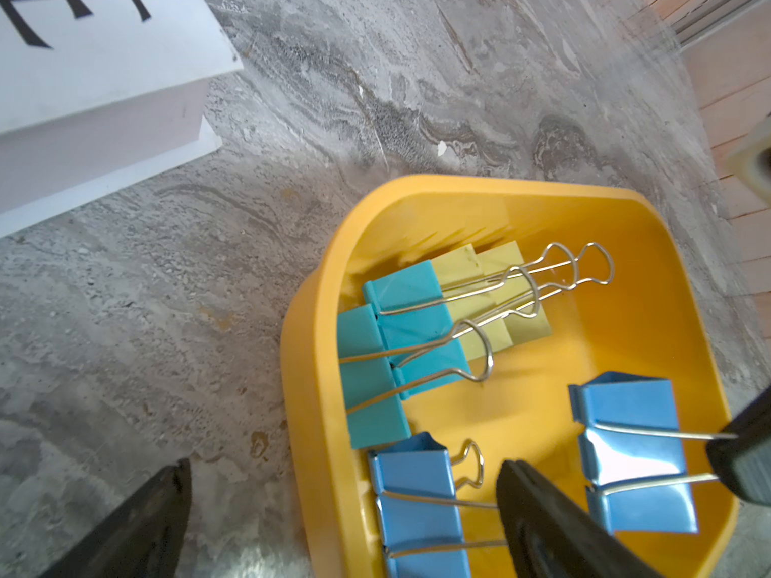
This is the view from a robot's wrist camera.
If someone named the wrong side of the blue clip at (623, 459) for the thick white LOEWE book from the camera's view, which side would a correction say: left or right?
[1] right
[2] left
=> [2]
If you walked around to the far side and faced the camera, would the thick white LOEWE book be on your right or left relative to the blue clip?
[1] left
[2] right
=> [2]
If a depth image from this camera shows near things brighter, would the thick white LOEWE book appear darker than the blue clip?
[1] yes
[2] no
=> [2]
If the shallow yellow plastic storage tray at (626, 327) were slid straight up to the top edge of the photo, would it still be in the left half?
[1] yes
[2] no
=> [2]
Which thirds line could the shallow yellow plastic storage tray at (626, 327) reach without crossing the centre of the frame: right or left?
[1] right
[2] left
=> [1]
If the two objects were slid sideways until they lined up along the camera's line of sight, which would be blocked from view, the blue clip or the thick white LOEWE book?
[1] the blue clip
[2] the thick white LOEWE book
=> [1]
